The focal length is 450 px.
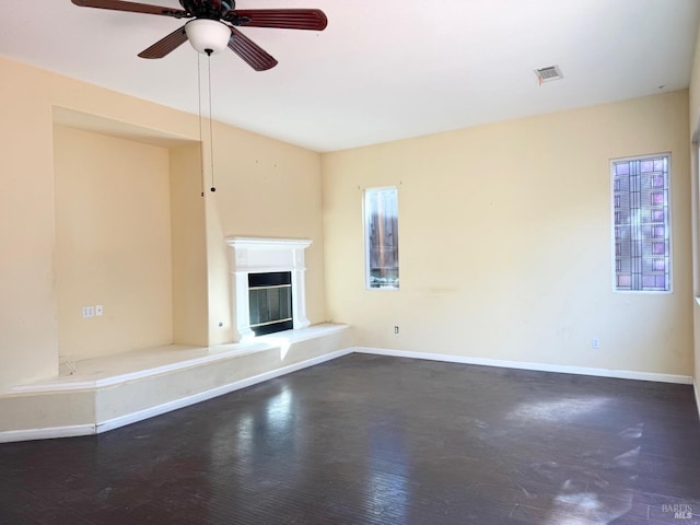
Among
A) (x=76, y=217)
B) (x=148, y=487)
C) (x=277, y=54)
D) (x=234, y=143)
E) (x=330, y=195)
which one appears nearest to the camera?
(x=148, y=487)

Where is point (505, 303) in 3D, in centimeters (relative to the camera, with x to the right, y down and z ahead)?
(189, 50, 548)

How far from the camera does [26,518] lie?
2.42 m

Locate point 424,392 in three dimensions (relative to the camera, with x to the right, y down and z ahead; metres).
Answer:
(0.76, 1.31, 4.57)

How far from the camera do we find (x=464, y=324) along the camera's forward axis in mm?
5781

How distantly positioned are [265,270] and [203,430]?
97.0 inches

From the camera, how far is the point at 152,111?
15.0 ft

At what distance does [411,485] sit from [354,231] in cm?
438

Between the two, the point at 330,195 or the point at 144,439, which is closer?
the point at 144,439

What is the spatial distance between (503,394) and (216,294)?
10.7ft

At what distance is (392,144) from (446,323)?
8.36 feet

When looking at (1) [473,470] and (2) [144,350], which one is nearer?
(1) [473,470]

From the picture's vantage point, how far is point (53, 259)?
3.82 meters

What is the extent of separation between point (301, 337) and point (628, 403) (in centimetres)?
354

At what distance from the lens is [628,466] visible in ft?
9.37

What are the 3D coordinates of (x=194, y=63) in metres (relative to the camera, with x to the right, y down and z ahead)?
(-1.26, -1.61, 3.65)

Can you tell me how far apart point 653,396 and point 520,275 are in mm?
1801

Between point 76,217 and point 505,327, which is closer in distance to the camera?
point 76,217

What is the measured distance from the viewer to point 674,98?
4531 millimetres

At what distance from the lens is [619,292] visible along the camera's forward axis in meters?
4.82

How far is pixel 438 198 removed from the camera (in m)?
5.95

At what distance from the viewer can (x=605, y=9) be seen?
2.96 metres

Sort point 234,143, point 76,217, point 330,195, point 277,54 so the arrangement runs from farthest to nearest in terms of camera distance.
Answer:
point 330,195 > point 234,143 > point 76,217 > point 277,54
